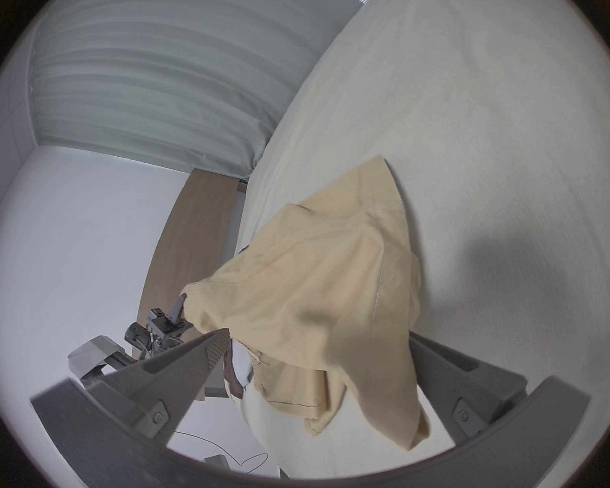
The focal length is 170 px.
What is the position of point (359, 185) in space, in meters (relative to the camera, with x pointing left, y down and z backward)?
(-0.052, -0.057, -0.161)

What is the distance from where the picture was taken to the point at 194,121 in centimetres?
89.5

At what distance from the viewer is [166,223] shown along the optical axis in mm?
937

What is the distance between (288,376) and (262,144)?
4.177 feet

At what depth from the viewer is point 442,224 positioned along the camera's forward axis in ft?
0.35

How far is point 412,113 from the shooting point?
0.14 m

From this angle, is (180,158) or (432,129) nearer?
(432,129)

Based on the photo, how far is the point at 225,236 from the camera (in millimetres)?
1100

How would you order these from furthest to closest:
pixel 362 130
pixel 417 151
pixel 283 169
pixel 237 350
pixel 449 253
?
pixel 283 169, pixel 237 350, pixel 362 130, pixel 417 151, pixel 449 253

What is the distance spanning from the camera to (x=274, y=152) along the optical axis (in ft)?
2.44

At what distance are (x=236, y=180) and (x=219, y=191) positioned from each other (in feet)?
0.60

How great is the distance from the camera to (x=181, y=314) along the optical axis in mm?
309

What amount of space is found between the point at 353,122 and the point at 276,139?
739mm

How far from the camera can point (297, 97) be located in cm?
73.4

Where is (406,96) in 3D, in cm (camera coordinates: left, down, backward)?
(-11.5, -16.9, -14.4)

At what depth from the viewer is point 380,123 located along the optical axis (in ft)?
0.59

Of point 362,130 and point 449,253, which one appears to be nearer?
point 449,253

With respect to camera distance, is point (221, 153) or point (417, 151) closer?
point (417, 151)

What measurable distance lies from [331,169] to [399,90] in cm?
14.9

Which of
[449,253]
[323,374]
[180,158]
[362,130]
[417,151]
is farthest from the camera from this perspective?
[180,158]

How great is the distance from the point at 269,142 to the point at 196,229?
745 millimetres

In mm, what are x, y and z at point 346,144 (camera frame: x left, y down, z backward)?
(-62, -149, -237)

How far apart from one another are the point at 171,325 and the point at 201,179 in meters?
1.22
